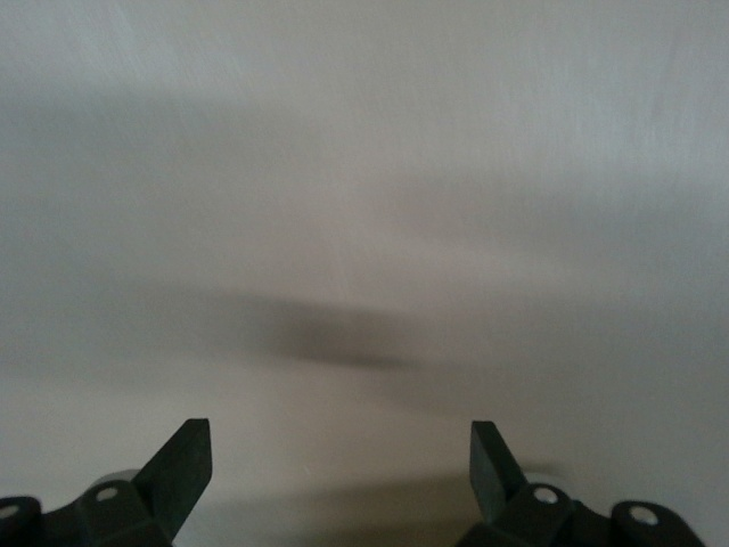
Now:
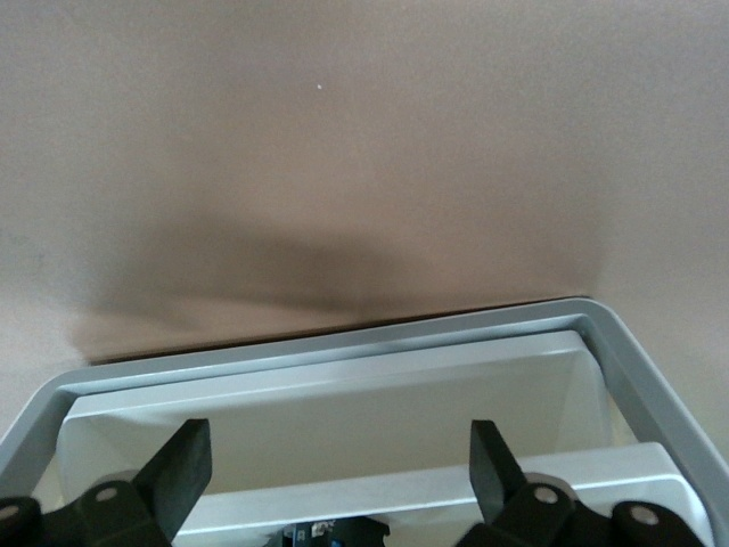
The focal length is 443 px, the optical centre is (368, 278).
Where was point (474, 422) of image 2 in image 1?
on the gripper
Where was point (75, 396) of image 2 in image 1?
out of view
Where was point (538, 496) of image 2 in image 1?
on the gripper
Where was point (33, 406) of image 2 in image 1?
out of view
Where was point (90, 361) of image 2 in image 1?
out of view
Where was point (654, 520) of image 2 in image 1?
on the gripper
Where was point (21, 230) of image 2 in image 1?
out of view
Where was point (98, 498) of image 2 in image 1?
on the gripper
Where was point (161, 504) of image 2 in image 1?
on the gripper
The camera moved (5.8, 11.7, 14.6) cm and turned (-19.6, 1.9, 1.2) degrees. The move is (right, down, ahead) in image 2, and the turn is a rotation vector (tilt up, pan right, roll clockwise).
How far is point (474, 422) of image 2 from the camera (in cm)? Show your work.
In image 1: it moves with the camera, so can't triangulate
Estimated depth: about 14.6 cm
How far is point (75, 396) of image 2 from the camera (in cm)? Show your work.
In image 1: out of view, so can't triangulate
Estimated depth: about 22.3 cm
